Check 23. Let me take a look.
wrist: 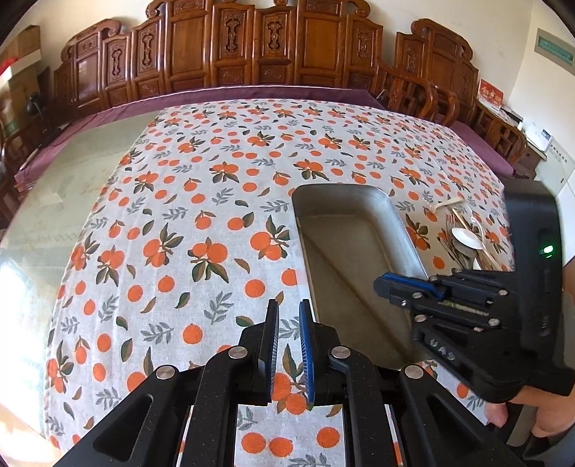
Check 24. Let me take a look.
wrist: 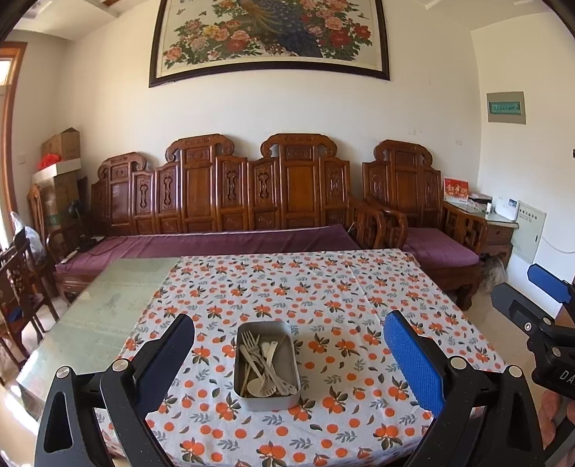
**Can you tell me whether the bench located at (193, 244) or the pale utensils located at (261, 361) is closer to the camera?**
pale utensils

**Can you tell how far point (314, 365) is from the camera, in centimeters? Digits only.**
45.9

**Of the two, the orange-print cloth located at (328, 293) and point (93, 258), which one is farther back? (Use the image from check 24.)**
point (93, 258)

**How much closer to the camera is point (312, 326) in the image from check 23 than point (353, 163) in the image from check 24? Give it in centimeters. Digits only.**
154.5

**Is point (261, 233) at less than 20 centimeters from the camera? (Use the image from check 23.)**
nope

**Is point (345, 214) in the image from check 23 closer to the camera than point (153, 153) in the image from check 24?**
yep

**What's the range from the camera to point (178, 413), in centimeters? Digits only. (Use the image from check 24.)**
32.0

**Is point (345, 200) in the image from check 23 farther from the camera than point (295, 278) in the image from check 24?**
nope

